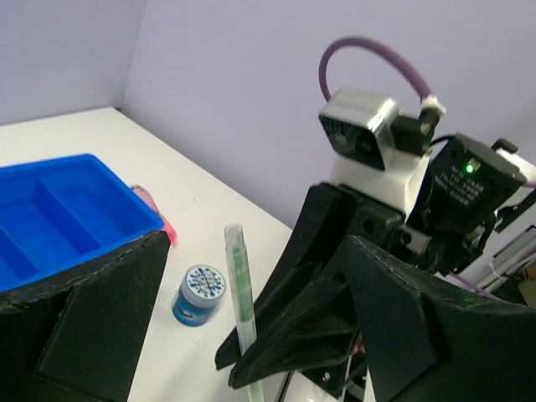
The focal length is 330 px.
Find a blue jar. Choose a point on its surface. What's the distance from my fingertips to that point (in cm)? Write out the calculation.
Where the fingertips would meet: at (254, 240), depth ≈ 14.9 cm
Blue jar: at (203, 285), depth ≈ 47.4 cm
Ahead = object depth - fingertip depth = 47.4 - 14.9 = 32.5 cm
Right of the fingertips ≈ -8.6 cm
Down from the fingertips ≈ 10.0 cm
Distance = √(ahead² + right² + down²) = √(32.5² + (-8.6)² + 10.0²) = 35.1 cm
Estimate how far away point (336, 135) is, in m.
0.194
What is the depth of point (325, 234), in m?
0.205
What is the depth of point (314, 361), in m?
0.198
